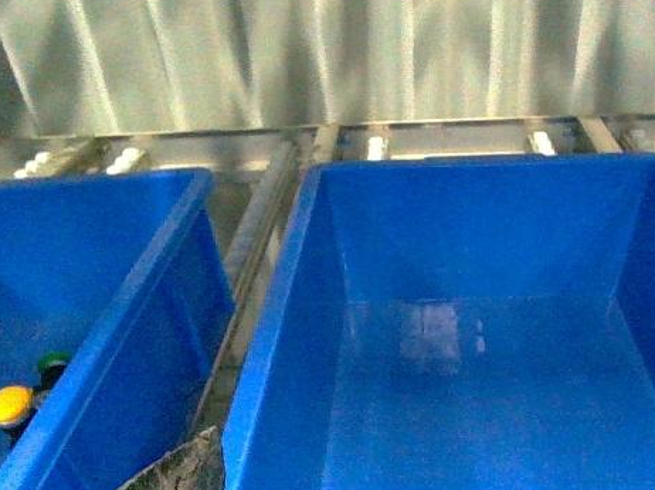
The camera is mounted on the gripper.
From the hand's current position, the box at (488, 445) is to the right.
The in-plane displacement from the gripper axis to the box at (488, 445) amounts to 7 cm to the right and 28 cm down.
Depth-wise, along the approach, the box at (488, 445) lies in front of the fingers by 31 cm.
